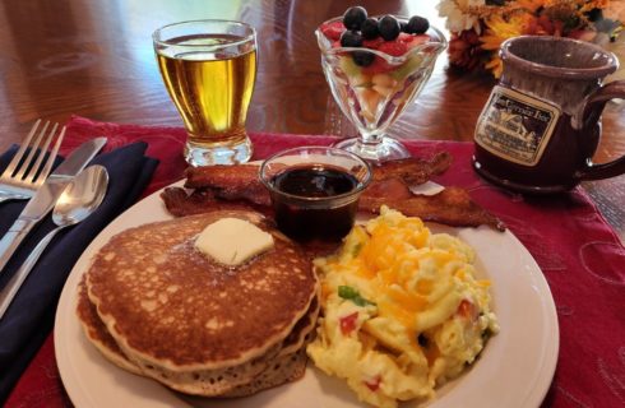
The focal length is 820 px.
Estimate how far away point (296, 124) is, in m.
0.67
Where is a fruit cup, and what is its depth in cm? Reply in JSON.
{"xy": [376, 78], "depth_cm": 58.4}
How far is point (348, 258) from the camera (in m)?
0.48
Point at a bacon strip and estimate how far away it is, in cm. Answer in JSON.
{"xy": [371, 198], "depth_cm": 53.7}
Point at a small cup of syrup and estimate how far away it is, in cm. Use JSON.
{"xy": [315, 191], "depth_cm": 49.6}
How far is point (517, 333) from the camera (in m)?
0.43
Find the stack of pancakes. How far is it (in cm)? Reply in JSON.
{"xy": [200, 310], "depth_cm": 41.3}
